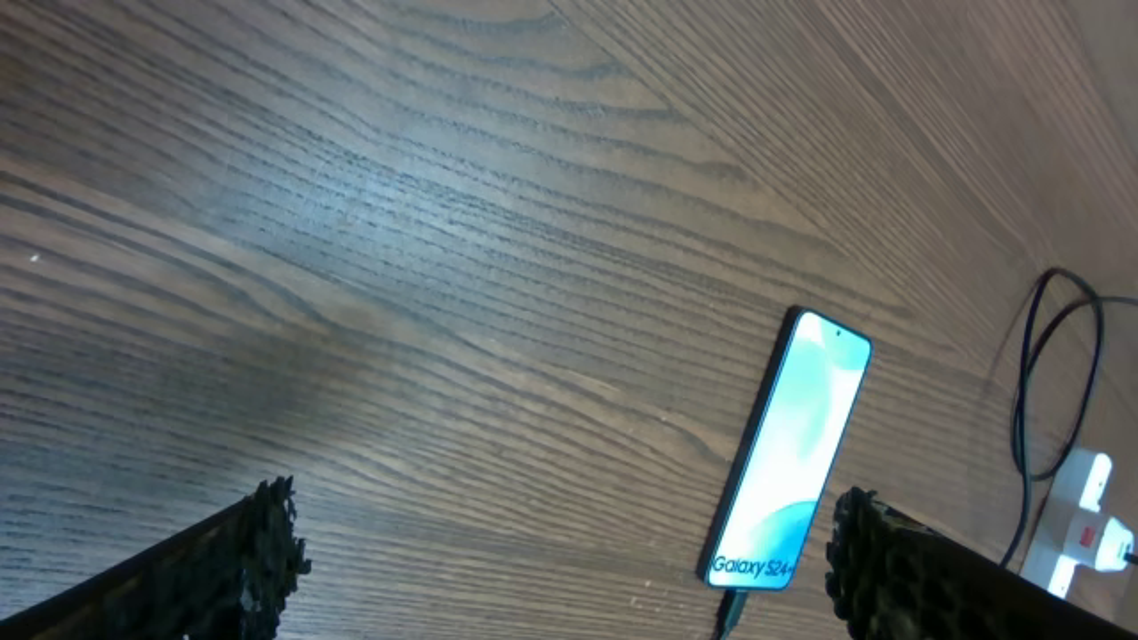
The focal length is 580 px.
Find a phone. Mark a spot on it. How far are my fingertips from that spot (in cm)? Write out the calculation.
Where the fingertips would meet: pixel (564, 526), depth ≈ 9.5 cm
Phone: pixel (820, 361), depth ≈ 31.5 cm
Ahead = object depth - fingertip depth = 31.5 - 9.5 = 22.0 cm
Right of the fingertips ≈ 13.8 cm
Down from the fingertips ≈ -1.2 cm
Straight-line distance = √(ahead² + right² + down²) = √(22.0² + 13.8² + (-1.2)²) = 26.0 cm
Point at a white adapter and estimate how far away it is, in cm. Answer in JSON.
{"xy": [1080, 536], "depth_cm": 52.4}
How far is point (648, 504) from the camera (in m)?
0.280
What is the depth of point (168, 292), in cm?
16.6
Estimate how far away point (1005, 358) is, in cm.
45.7
